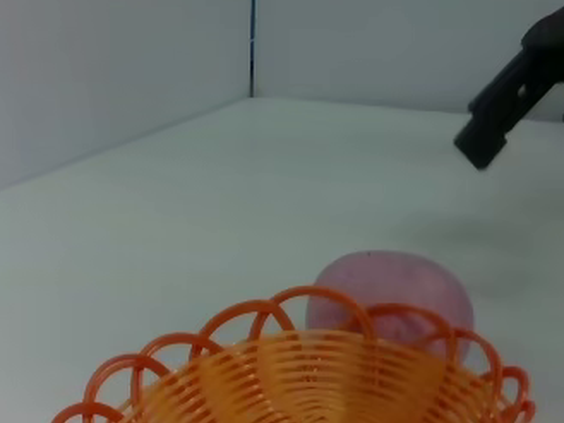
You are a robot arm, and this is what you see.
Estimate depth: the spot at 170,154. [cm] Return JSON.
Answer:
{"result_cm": 70.4}
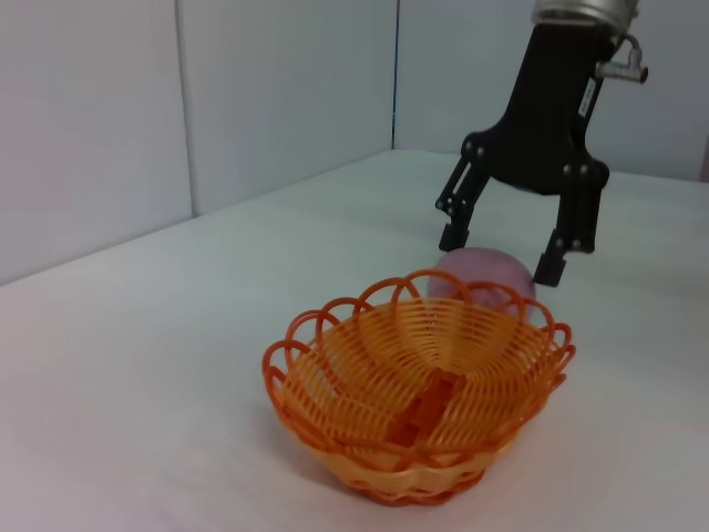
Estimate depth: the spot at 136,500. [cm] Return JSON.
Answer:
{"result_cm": 28.2}
